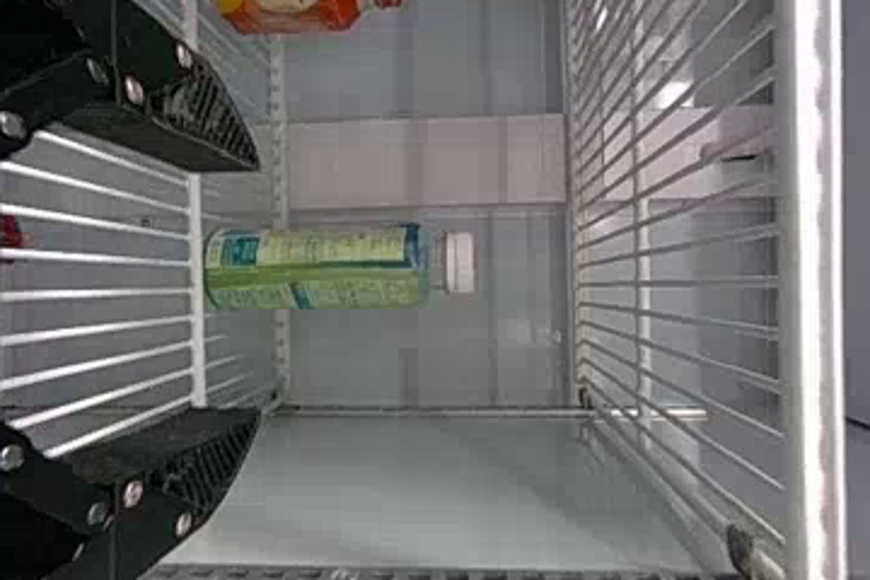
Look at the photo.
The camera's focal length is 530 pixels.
The width across the bottle at pixel [375, 267] works out to 51mm.
Tip to tip, the bottle at pixel [375, 267] measures about 172mm.
From the viewpoint of this photo, the bottle at pixel [375, 267] is 332mm away.
